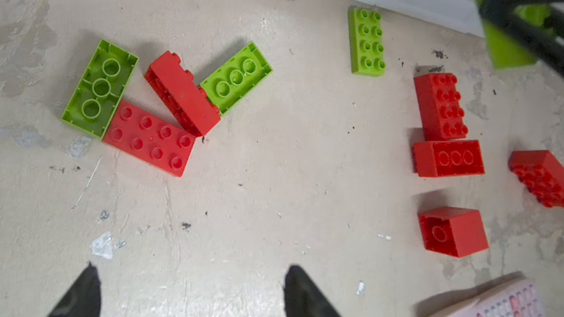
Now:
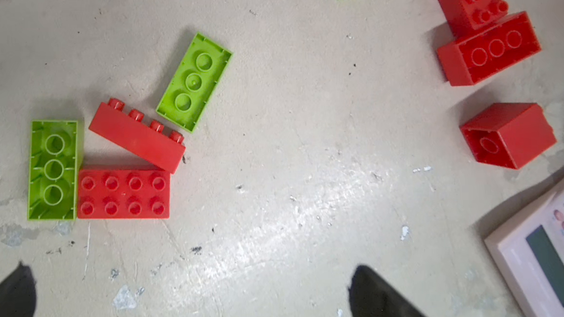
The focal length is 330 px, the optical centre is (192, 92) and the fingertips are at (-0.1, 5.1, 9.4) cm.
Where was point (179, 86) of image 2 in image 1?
[222, 76]
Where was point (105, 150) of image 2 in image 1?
[141, 100]
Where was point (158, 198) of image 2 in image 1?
[178, 155]
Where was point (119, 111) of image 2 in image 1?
[178, 64]
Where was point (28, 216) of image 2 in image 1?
[55, 120]
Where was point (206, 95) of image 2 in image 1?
[241, 92]
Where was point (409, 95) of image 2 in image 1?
[387, 170]
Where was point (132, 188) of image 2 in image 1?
[161, 135]
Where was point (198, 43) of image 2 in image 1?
[248, 51]
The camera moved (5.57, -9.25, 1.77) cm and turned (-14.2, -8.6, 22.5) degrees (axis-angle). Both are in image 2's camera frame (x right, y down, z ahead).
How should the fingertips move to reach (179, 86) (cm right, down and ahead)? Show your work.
Match in image 1: (222, 76)
Lens distortion: small
With the camera's turn undone = (222, 76) rotated by (14.2, 8.6, -22.5) degrees = (249, -30)
Parallax in y = -30 - 86 = -116 px
Pixels from centre = -30 - 92 = -122 px
Depth = (focal length · move down - pixels from centre · move ahead) / parallax = (330 · (-9.25) - (-122) · 1.77) / (-116) = (-3052.5 - (-215.94)) / (-116) = -2836.56 / (-116) = 24.5 cm
Right of the camera = (x - centre x) · depth / focal length = (179 - 192) · 24.5 / 330 = -1.0 cm
Down from the camera = (y - centre y) · depth / focal length = (86 - 92) · 24.5 / 330 = -0.4 cm
From the fingertips = (right, down, depth) - fingertips = (-1.0, -0.4, 24.5) - (-0.1, 5.1, 9.4) = (-0.9, -5.5, 15.1) cm
Between the fingers? no
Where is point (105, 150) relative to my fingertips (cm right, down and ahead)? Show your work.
Match in image 1: (141, 100)
Lens distortion: small
With the camera's turn undone = (141, 100) rotated by (14.2, 8.6, -22.5) degrees = (180, 29)
Parallax in y = 29 - 150 = -121 px
Pixels from centre = 29 - 92 = -63 px
Depth = (focal length · move down - pixels from centre · move ahead) / parallax = (330 · (-9.25) - (-63) · 1.77) / (-121) = (-3052.5 - (-111.51)) / (-121) = -2940.99 / (-121) = 24.3 cm
Right of the camera ≈ -6.4 cm
Down from the camera ≈ 4.0 cm
From the fingertips = (right, down, depth) - fingertips = (-6.4, 4.0, 24.3) - (-0.1, 5.1, 9.4) = (-6.3, -1.1, 14.9) cm
Between the fingers? no
